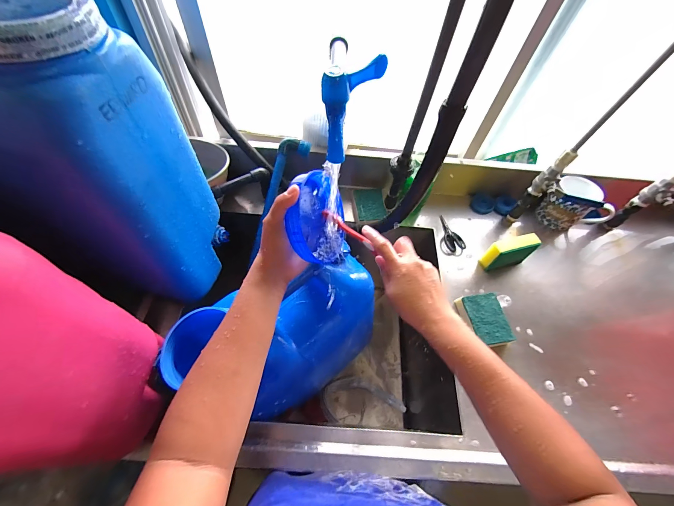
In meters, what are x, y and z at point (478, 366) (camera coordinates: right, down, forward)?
(0.161, 0.128, 0.321)

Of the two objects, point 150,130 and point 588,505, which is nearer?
point 588,505

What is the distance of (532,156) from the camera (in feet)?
2.396

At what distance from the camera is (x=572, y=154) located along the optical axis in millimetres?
535

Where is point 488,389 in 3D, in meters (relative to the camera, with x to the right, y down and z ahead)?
(0.167, 0.150, 0.313)

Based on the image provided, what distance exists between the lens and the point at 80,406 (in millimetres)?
290

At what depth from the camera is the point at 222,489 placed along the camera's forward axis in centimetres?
27.6

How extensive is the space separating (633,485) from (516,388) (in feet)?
1.141

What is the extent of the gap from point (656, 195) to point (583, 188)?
4.96 inches

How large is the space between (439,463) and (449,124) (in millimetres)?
479

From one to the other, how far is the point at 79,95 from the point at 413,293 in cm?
38.7

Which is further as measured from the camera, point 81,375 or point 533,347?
point 533,347

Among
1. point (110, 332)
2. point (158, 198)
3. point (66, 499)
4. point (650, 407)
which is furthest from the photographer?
point (650, 407)

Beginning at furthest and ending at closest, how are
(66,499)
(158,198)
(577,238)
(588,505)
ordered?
(577,238)
(66,499)
(158,198)
(588,505)

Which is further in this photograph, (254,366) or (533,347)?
(533,347)

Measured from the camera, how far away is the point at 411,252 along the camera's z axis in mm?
393

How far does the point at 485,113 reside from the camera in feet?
2.144

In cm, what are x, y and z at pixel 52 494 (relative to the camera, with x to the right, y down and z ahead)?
(-41.1, 34.9, 41.1)

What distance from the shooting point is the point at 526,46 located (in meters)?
0.537

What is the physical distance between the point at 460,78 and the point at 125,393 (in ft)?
1.642

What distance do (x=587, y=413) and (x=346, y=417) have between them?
0.519 m

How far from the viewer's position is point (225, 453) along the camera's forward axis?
29.3 centimetres

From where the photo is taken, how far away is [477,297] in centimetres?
56.1
